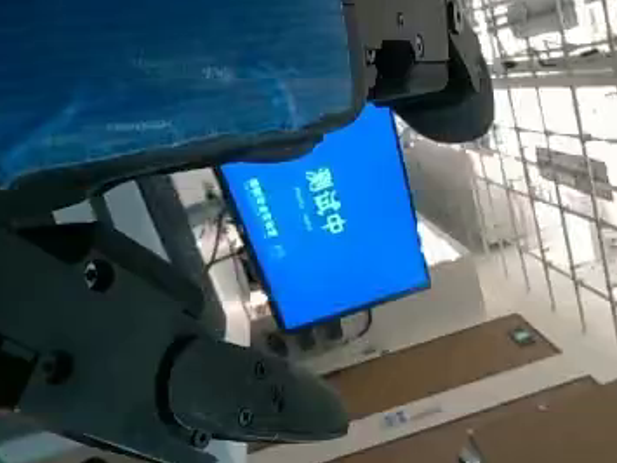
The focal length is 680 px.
Prompt: Does the surface at (318,201) appear closer to the camera than the surface at (442,308) in this picture? Write 1 for yes and 0 for no.
Response: 1

Prompt: Camera distance of the surface at (522,366)? (Unit: m)
Response: around 3.77 meters

Prompt: Which one is more distant from the lens: the surface at (338,190) or the surface at (336,357)?
Response: the surface at (336,357)

Prompt: What distance is the surface at (320,274) from the camera at? (Unit: m)
Response: around 1.34 meters

Prompt: What is the distance between the surface at (336,357) and the surface at (338,190), measured point to point? (Unit: m)
Response: around 3.08 meters

Prompt: how far the surface at (609,434) from the surface at (442,308)
(Unit: m)
Response: around 1.63 meters

Prompt: What is the depth value of the surface at (609,434)? (Unit: m)
Response: around 2.84 meters

Prompt: Between the surface at (318,201) and the surface at (320,274), how far is it? (Unit: m)
Response: around 0.15 meters

